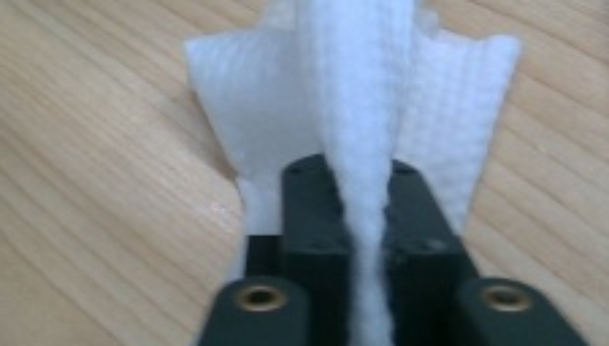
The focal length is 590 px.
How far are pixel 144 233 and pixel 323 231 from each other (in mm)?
49

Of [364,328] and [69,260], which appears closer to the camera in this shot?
[364,328]

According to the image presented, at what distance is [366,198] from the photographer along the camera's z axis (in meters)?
0.088

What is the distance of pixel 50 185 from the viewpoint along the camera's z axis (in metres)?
0.122

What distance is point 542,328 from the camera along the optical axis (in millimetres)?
64

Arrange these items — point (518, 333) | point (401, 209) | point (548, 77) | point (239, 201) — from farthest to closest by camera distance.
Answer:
1. point (548, 77)
2. point (239, 201)
3. point (401, 209)
4. point (518, 333)

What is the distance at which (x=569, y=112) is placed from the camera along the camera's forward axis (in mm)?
132

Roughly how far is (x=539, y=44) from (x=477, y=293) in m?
0.093

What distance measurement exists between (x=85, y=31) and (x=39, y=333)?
0.251 ft

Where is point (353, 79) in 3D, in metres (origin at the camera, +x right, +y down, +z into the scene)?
(0.008, -0.015, 0.097)

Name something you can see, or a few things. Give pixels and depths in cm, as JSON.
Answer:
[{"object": "white wipe", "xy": [350, 101], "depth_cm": 9.5}]

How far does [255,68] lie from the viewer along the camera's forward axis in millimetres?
111

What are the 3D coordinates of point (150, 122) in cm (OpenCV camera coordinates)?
(-3.4, -1.1, 13.1)

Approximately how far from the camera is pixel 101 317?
0.352 feet

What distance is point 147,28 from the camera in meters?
0.146

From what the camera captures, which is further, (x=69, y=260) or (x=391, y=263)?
(x=69, y=260)

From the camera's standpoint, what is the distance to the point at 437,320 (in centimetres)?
7.5

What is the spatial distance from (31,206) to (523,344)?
3.89 inches
